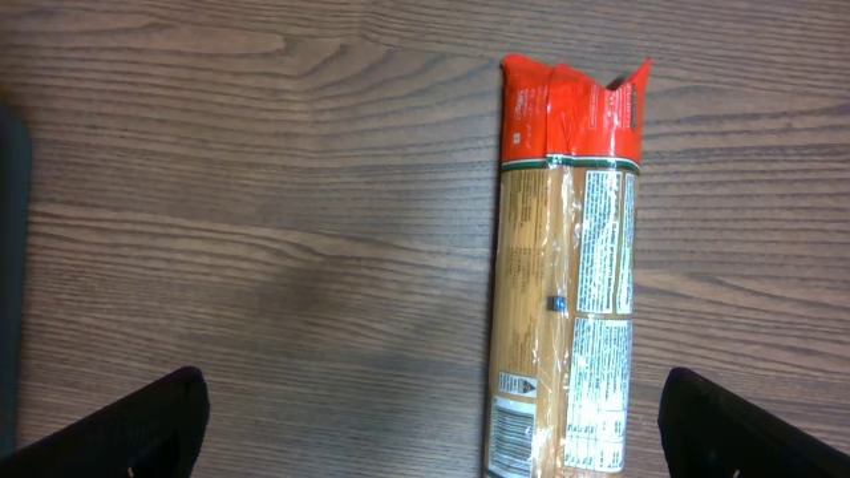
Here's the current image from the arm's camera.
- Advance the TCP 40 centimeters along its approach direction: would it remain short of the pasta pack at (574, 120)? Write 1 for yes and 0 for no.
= 0
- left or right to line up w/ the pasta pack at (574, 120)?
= right
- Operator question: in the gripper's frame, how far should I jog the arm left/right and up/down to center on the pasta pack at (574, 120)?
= right by 8.0 centimeters, up by 2.8 centimeters
